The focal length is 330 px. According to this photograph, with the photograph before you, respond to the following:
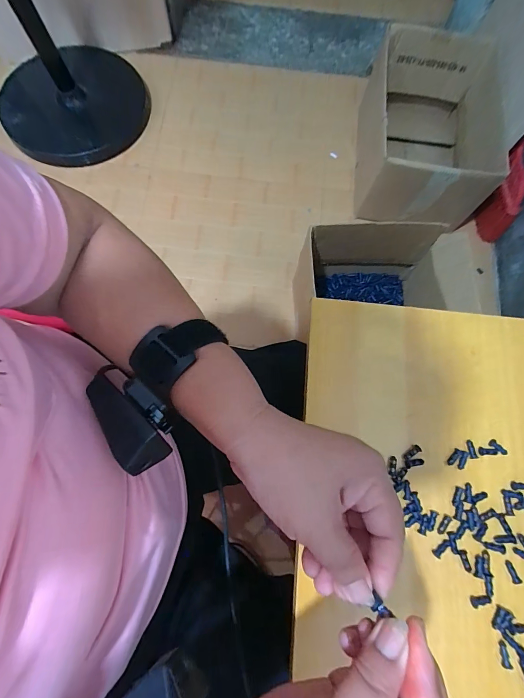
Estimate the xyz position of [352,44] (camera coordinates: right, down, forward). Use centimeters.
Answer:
(28.5, -96.3, 105.6)

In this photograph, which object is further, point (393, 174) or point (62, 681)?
point (393, 174)

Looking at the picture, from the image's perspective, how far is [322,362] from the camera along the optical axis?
321mm

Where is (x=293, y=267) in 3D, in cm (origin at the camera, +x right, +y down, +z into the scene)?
(8.1, -21.3, 87.5)

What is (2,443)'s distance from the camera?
0.543 feet

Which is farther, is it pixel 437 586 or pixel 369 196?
pixel 369 196

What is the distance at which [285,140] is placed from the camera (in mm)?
1051

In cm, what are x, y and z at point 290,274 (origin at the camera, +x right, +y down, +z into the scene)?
(7.5, -19.6, 87.5)

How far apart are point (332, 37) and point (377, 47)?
14.8cm

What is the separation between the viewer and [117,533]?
0.224 metres

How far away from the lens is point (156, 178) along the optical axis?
0.986 m

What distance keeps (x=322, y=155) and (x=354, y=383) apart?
0.936m

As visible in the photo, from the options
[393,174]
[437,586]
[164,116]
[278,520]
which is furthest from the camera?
[164,116]

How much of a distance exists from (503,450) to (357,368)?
0.492 feet

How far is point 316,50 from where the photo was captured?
1.069 meters

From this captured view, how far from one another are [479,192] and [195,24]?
37.56 inches

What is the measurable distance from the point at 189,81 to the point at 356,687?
1.358 metres

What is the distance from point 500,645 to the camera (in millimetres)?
268

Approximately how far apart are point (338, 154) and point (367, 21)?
45.3cm

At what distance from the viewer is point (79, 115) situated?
102.1 cm

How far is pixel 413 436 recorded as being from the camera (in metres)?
0.306

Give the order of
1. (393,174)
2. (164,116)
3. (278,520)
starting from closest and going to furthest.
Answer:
(278,520)
(393,174)
(164,116)
